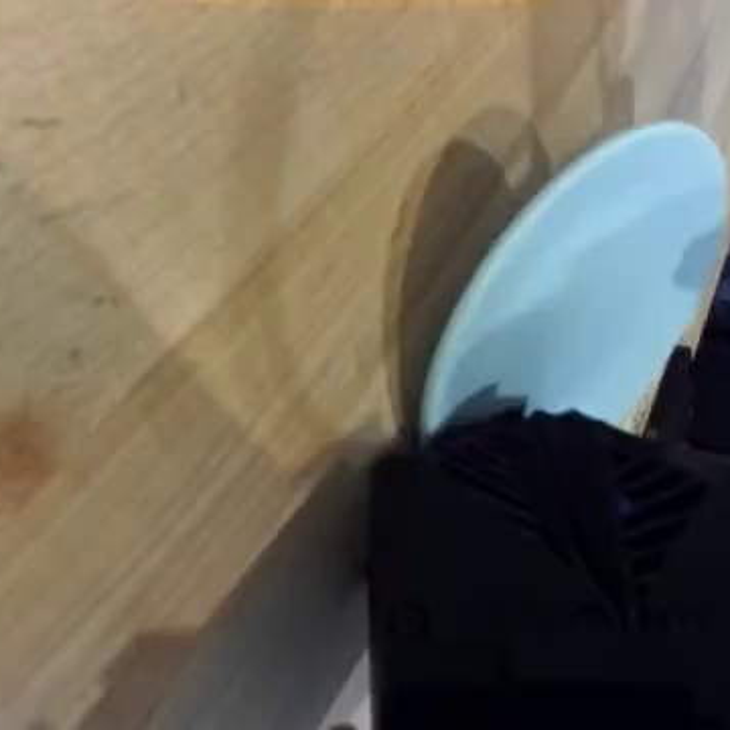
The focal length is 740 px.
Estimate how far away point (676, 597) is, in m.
0.130
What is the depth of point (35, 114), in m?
0.087
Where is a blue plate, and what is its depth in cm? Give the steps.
Location: (582, 297)
Edge pixels: (520, 404), (687, 123)
Span in pixels = sqrt((687 - 520)**2 + (404 - 123)**2) = 327 px
Real span ~ 7.8 cm
Depth = focal length * real span / span in pixels = 740 * 7.8 / 327 = 17.7 cm
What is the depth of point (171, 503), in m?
0.115
